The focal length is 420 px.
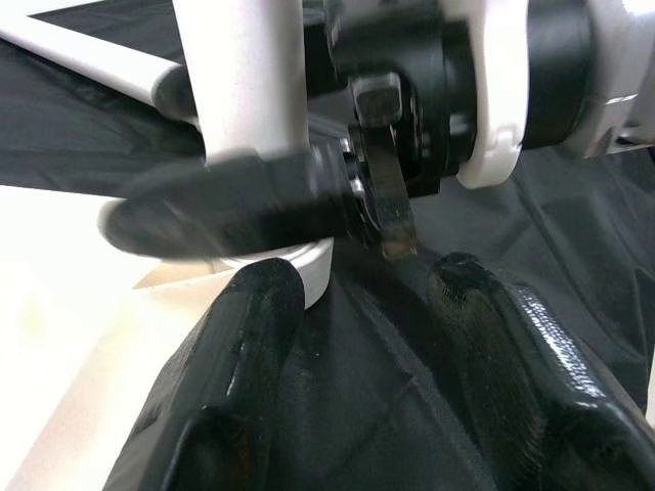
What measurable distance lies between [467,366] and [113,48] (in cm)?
29.7

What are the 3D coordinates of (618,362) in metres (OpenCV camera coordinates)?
(0.134, 0.056, 0.193)

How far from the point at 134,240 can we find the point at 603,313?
0.723 ft

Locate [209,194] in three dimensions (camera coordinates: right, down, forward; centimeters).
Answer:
(-3.2, -1.3, 10.9)

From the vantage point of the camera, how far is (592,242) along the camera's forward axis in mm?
248

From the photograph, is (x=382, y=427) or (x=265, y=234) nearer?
(x=265, y=234)

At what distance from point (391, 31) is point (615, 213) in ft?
0.795

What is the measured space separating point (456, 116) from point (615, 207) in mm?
231

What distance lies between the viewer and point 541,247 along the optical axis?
0.792ft

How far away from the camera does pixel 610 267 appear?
236mm

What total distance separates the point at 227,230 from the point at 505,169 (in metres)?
0.074

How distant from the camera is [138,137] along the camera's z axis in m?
0.274

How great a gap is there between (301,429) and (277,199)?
10.0 centimetres

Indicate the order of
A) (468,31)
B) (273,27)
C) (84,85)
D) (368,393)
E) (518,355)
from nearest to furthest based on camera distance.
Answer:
(518,355) < (468,31) < (273,27) < (368,393) < (84,85)

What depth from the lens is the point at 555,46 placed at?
0.097 meters

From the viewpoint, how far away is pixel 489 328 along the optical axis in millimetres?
71

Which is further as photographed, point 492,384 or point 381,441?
point 381,441

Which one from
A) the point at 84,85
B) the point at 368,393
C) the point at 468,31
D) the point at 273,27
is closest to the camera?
the point at 468,31

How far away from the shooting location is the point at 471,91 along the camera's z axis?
9.7 cm

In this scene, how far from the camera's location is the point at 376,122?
0.330ft

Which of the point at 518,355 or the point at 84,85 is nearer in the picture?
the point at 518,355

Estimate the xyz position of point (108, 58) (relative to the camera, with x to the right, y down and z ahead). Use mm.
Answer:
(-142, -118, 265)

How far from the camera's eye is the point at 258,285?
0.080 m
